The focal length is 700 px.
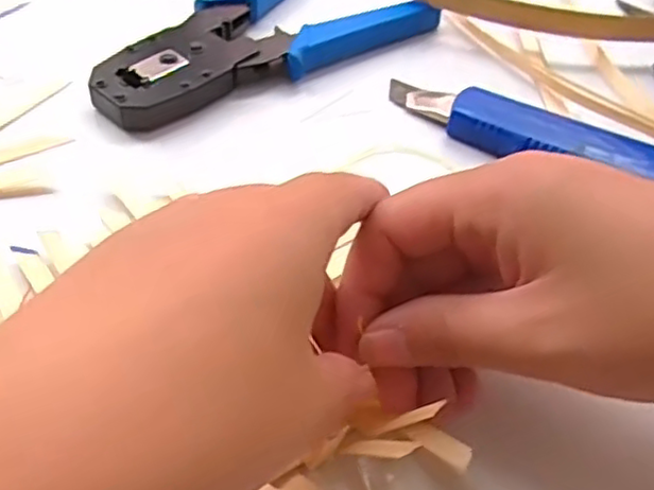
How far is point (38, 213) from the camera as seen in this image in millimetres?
287

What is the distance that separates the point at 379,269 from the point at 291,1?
243 mm

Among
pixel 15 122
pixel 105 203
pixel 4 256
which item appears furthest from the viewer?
pixel 15 122

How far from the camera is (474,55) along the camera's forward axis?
397mm

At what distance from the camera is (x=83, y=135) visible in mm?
330

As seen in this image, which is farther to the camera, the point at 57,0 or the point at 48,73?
the point at 57,0

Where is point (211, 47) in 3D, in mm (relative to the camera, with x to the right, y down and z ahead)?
(-60, -101, 359)

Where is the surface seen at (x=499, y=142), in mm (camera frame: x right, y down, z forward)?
(77, -46, 331)

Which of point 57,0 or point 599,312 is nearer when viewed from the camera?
point 599,312

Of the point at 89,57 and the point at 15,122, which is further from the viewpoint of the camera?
the point at 89,57

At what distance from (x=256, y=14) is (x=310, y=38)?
0.165 ft

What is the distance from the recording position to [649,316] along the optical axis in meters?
0.181

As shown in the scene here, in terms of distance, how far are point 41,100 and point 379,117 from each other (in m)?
0.170

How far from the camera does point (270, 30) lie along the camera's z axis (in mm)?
386

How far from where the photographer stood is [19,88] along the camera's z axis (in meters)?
0.348

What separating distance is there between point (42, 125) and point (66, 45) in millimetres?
64

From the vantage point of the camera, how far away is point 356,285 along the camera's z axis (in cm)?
21.9

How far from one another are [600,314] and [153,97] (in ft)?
0.737

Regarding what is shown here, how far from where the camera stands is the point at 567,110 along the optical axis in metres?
0.365

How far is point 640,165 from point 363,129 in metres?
0.120

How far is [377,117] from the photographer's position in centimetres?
35.4

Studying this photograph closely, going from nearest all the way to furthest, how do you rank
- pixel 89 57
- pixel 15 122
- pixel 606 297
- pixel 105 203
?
1. pixel 606 297
2. pixel 105 203
3. pixel 15 122
4. pixel 89 57

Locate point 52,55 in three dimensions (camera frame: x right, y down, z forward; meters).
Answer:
(-0.148, -0.102, 0.365)
